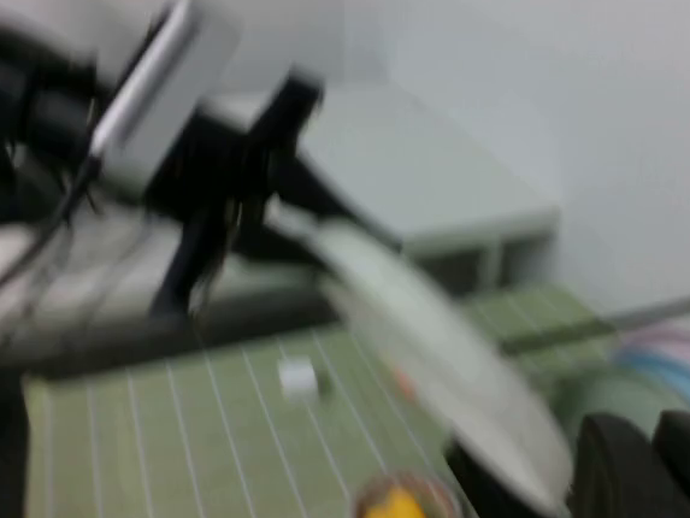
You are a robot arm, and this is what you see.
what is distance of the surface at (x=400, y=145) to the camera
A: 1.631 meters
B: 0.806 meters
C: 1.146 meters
C
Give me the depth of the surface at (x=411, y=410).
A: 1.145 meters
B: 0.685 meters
B
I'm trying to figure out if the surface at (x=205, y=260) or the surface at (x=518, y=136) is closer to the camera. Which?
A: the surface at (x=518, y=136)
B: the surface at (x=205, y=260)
B
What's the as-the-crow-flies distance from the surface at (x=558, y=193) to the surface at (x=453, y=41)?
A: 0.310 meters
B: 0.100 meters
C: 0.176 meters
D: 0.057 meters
A
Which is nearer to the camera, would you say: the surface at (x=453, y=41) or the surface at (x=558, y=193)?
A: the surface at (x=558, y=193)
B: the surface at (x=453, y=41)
A
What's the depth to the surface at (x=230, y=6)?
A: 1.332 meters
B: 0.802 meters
A
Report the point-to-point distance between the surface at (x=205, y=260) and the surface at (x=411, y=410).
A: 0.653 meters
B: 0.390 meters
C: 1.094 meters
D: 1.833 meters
B
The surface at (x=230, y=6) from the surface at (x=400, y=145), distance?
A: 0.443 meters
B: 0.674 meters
A
